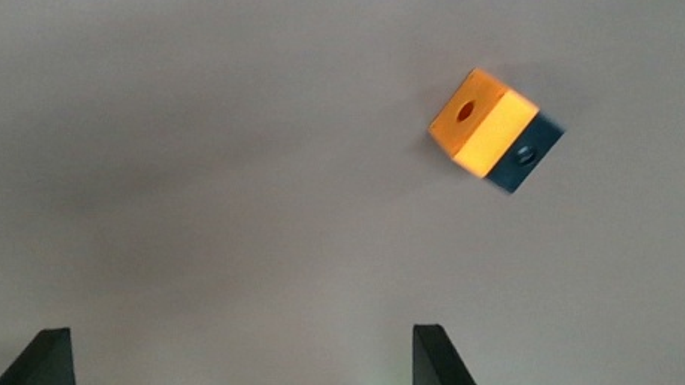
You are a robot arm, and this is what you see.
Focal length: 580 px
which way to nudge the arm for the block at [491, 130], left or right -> right
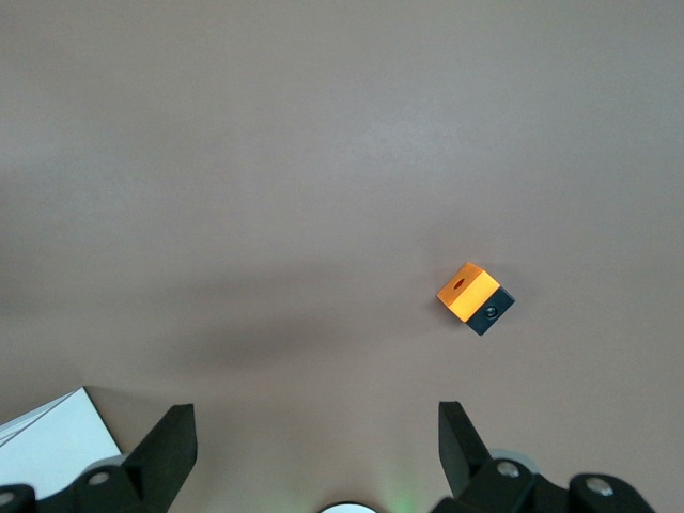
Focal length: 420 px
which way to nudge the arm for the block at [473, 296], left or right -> right
